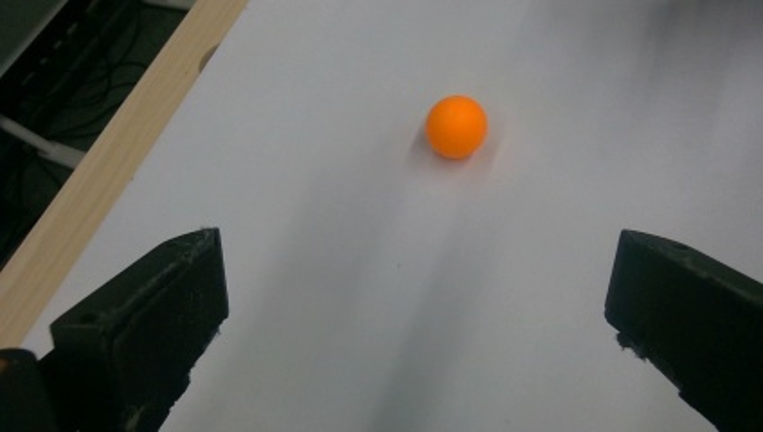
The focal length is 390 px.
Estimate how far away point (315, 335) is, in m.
0.25
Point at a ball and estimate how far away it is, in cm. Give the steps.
Position in the image: (456, 126)
Edge pixels: (432, 151), (479, 104)
Size in the image = sqrt((479 - 432)**2 + (151 - 104)**2) = 66 px
Real size ~ 4.1 cm
Distance = focal length * real size / size in the image = 390 * 4.1 / 66 = 24.2 cm
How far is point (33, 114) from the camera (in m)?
1.53
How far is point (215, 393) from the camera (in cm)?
25.0
